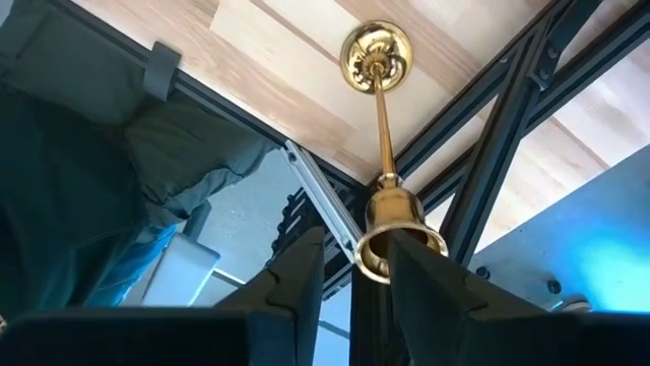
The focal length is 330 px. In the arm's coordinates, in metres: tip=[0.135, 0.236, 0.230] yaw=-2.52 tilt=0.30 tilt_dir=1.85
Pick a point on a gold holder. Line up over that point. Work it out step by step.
Gold holder: at (378, 49)
Where the gripper would land: (364, 52)
Error right in the image ~ 0.013 m
Error up in the image ~ 0.002 m
Image right, in the arm's axes = (cos(yaw), sin(yaw)) = (cos(-2.52), sin(-2.52)) = (-0.813, -0.582)
Image up, in the arm's axes = (-sin(yaw), cos(yaw)) = (0.582, -0.813)
Move = error right * image right + error up * image up = 0.013 * (-0.813, -0.582) + 0.002 * (0.582, -0.813) = (-0.009, -0.009) m
Target = tip + move = (0.135, 0.236) + (-0.009, -0.009) = (0.126, 0.227) m
Length of the move = sqrt((-0.009)**2 + (-0.009)**2) = 0.013 m
Lined up before the move (within 0.02 m)? 0.013 < 0.02, so yes
